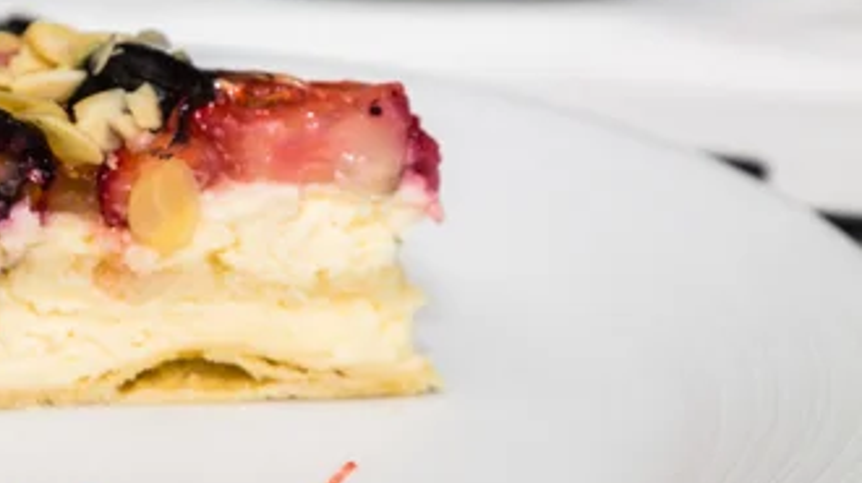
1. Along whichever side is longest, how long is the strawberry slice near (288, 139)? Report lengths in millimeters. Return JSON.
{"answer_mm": 48}
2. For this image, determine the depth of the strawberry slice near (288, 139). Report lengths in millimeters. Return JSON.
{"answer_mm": 488}
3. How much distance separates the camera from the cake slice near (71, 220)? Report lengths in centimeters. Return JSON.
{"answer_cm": 48.7}
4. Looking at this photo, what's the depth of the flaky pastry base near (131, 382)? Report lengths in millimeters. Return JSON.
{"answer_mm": 490}
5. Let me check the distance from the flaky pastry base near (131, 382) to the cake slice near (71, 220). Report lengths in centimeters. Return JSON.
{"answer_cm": 2.6}
